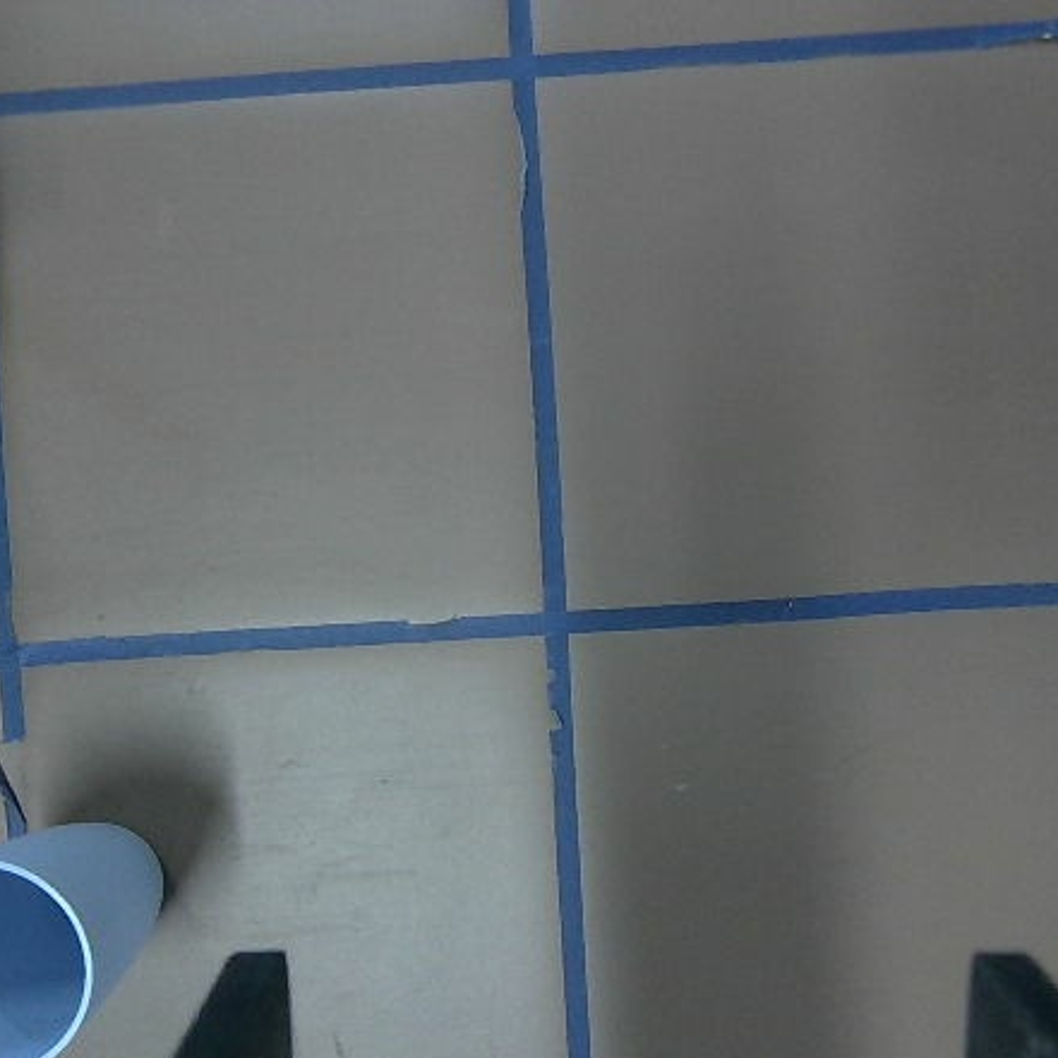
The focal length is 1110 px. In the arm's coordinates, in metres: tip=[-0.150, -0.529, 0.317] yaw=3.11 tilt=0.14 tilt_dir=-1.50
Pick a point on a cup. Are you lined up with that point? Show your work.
Cup: pixel (3, 946)
Going straight down, the gripper lands at: (580, 728)
Gap right in the picture: about -0.241 m
Gap up in the picture: about -0.082 m
Picture right, in the arm's axes = (cos(yaw), sin(yaw)) = (cos(3.11), sin(3.11)) = (-1.000, 0.032)
Picture up, in the arm's axes = (-sin(yaw), cos(yaw)) = (-0.032, -1.000)
Move = gap right * picture right + gap up * picture up = -0.241 * (-1.000, 0.032) + (-0.082) * (-0.032, -1.000) = (0.244, 0.074) m
New position = tip + move = (-0.150, -0.529) + (0.244, 0.074) = (0.094, -0.455) m
Distance to move = sqrt(0.244^2 + 0.074^2) = 0.255 m
Lined up (within 0.02 m)? 0.255 >= 0.02, so no
